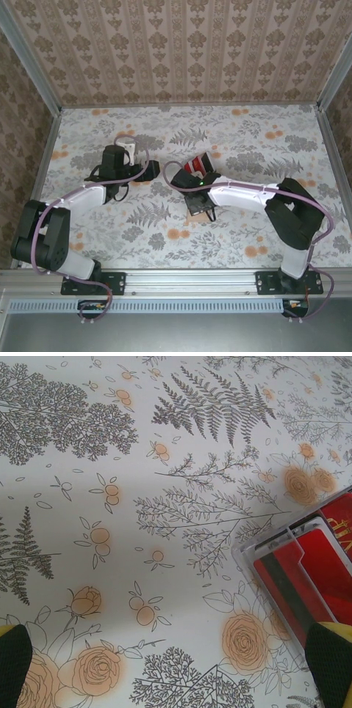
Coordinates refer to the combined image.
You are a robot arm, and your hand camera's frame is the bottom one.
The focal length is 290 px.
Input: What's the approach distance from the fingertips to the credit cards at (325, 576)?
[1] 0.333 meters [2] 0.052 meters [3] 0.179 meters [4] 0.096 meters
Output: 4
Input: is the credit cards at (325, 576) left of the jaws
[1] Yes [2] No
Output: 2
